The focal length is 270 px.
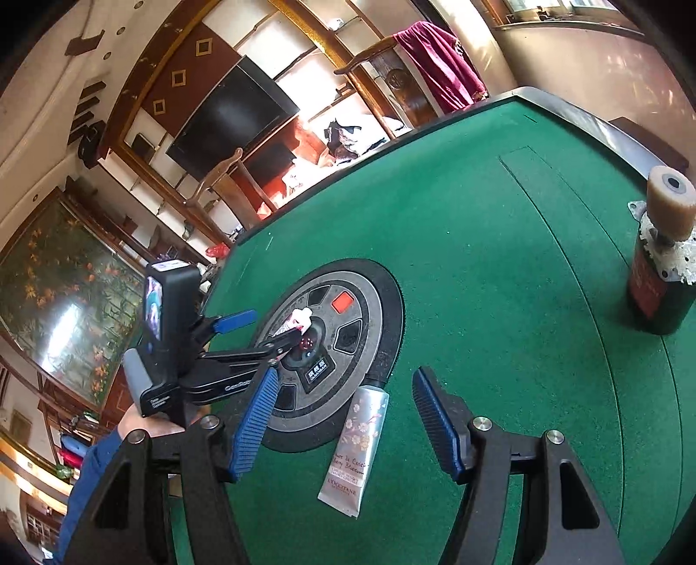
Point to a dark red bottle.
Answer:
[657, 296]

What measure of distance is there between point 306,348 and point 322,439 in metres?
0.102

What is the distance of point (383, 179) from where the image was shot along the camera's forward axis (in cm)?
39.9

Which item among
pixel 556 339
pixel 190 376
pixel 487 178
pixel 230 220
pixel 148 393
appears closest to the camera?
pixel 556 339

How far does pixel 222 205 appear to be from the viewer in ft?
8.171

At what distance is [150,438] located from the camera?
0.063m

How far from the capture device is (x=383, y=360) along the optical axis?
0.207 m

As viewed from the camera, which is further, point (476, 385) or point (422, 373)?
point (476, 385)

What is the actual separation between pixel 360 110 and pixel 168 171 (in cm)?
200.2

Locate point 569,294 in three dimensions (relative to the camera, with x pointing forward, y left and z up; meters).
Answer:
(0.133, -0.153, 0.005)

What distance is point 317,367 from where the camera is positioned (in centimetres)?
24.7

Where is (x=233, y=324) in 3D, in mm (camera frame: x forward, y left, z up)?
(303, 131, -28)

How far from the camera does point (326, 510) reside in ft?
0.498

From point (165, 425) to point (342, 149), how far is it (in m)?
1.860

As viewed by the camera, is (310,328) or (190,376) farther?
(310,328)

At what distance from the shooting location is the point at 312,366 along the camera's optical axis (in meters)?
0.252

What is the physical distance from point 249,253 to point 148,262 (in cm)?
315.3

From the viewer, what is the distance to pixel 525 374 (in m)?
0.130
